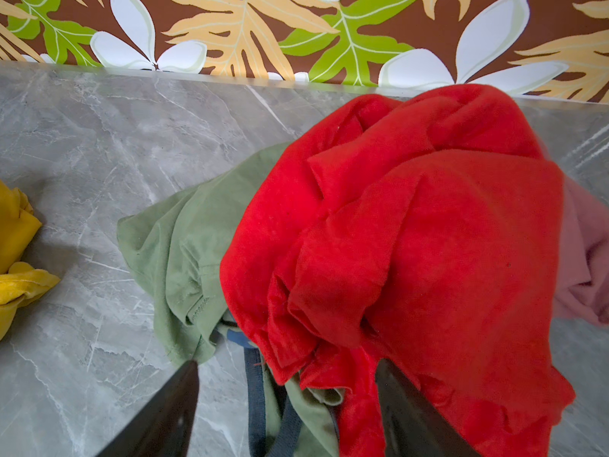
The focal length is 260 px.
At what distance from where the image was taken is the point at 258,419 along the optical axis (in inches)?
8.26

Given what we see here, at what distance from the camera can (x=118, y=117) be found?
37.8 centimetres

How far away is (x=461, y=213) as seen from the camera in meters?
0.125

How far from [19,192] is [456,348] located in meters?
0.473

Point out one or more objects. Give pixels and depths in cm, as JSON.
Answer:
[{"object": "dull pink cloth", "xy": [589, 253], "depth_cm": 23.7}, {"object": "grey strap", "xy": [257, 395], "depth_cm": 21.2}, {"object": "red cloth", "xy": [415, 237], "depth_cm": 12.3}, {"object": "olive-green cloth", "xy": [182, 253], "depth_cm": 20.8}]

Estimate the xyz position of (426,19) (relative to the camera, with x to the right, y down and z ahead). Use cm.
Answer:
(15.1, -24.5, 33.1)

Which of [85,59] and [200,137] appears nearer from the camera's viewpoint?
[200,137]

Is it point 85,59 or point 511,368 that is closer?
point 511,368

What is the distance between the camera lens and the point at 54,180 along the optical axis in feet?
1.095

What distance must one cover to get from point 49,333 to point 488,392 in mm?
397

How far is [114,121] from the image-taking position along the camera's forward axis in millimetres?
375

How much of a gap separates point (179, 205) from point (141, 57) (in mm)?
359

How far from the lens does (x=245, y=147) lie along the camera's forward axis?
1.148ft

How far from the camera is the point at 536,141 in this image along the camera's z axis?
20.1cm

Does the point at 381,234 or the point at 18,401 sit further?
the point at 18,401

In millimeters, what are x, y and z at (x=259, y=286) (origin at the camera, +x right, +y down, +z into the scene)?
(-30, 36, 169)

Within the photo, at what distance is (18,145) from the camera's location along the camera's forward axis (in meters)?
0.360

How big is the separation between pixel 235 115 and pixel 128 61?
0.859ft
